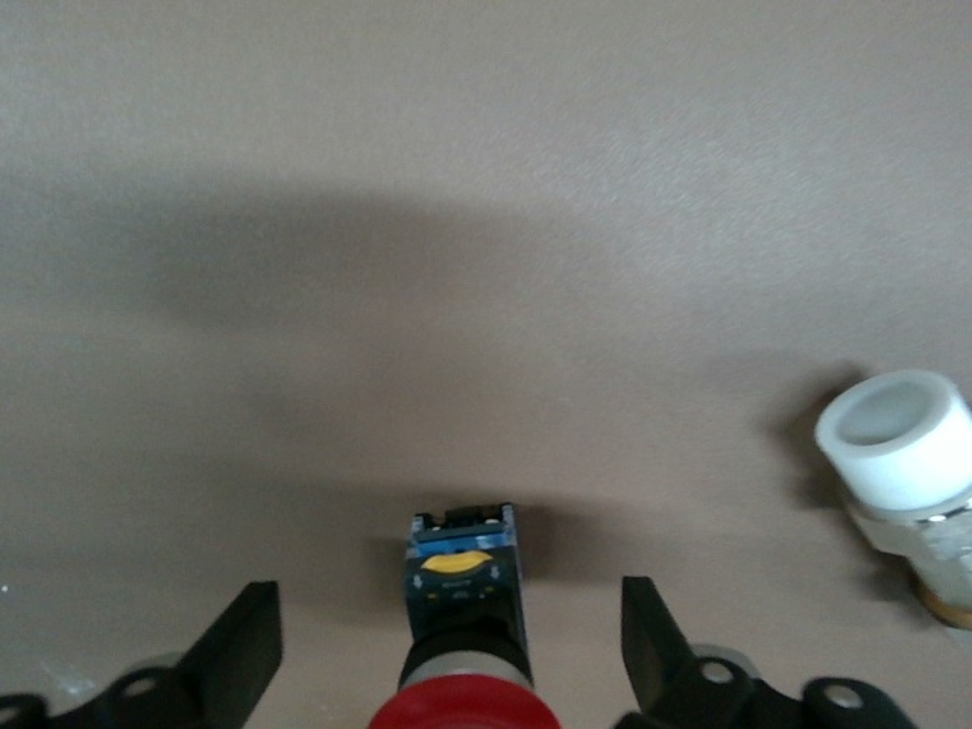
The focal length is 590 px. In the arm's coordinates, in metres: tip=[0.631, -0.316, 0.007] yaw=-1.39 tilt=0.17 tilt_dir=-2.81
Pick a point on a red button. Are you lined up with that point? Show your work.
Red button: pixel (462, 606)
Going straight down, the gripper lands at: (455, 557)
Gap right in the picture ≈ 0.003 m
Gap up in the picture ≈ 0.012 m (measured in the arm's xy plane; from this camera angle, the point appears below the landing spot)
Picture right, in the arm's axes = (cos(yaw), sin(yaw)) = (cos(-1.39), sin(-1.39)) = (0.180, -0.984)
Picture up, in the arm's axes = (-sin(yaw), cos(yaw)) = (0.984, 0.180)
Move = gap right × picture right + gap up × picture up = 0.003 × (0.180, -0.984) + 0.012 × (0.984, 0.180) = (0.012, -0.001) m
New position = tip + move = (0.631, -0.316) + (0.012, -0.001) = (0.643, -0.317) m
Distance to move = √(0.012² + (-0.001)²) = 0.012 m
Lined up (within 0.02 m)? 0.012 < 0.02, so yes
